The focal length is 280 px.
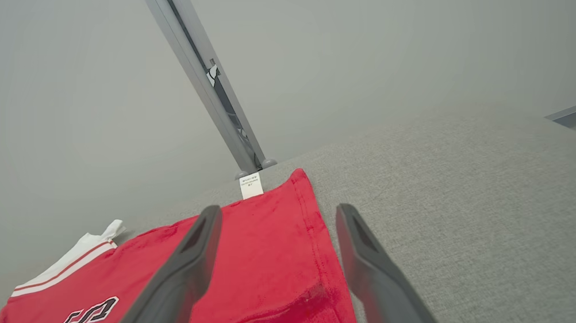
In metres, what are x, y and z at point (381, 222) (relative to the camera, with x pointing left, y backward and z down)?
(-0.077, -0.233, 0.050)

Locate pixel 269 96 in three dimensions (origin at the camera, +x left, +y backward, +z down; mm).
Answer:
(41, -644, -143)

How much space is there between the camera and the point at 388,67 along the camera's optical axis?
0.635 m

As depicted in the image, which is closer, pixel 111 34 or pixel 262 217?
pixel 262 217

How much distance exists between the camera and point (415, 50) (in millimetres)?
623

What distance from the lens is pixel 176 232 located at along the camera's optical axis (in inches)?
12.72

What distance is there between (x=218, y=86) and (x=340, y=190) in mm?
441

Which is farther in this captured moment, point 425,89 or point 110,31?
point 425,89

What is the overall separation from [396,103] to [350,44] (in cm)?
17.3

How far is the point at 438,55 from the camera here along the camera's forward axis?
63.1 cm

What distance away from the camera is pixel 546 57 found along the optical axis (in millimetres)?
647

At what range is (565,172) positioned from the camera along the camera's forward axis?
0.225 metres

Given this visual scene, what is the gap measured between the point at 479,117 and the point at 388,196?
172mm

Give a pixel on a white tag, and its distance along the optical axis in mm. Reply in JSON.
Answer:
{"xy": [251, 185], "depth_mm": 331}

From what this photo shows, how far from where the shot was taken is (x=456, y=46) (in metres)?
0.625

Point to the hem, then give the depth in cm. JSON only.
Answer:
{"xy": [325, 254], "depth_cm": 21.8}

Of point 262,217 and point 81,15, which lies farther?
point 81,15

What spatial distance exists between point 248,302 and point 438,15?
64.7cm

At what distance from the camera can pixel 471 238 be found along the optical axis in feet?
0.647
